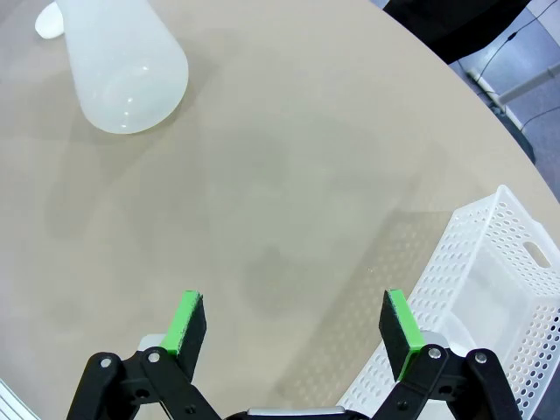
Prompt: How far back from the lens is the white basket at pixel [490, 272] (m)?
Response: approximately 0.296 meters

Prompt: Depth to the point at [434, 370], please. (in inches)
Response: approximately 3.1 inches

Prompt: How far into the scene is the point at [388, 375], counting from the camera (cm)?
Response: approximately 21.8 centimeters

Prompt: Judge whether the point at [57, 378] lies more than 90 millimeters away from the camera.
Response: yes

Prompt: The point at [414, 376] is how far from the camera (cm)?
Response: approximately 7.9 centimeters

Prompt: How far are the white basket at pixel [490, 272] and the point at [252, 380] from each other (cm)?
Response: approximately 27.3 centimeters

